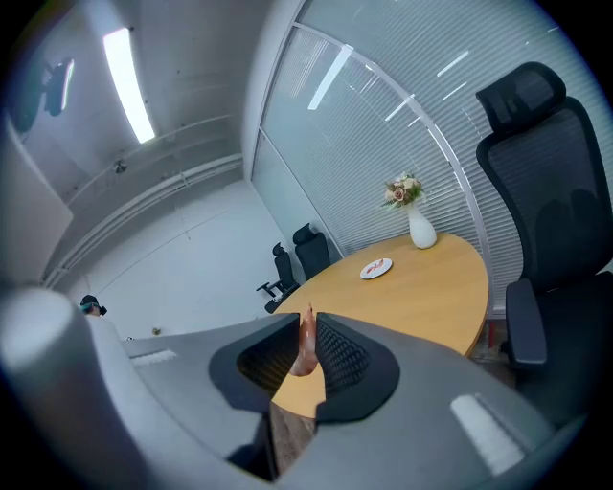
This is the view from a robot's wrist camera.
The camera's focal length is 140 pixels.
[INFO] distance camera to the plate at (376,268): 60 cm
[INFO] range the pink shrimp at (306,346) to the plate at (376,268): 60 cm
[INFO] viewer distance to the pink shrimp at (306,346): 10 cm
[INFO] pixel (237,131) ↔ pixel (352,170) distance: 202 cm
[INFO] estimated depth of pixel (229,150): 217 cm
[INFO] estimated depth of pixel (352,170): 86 cm
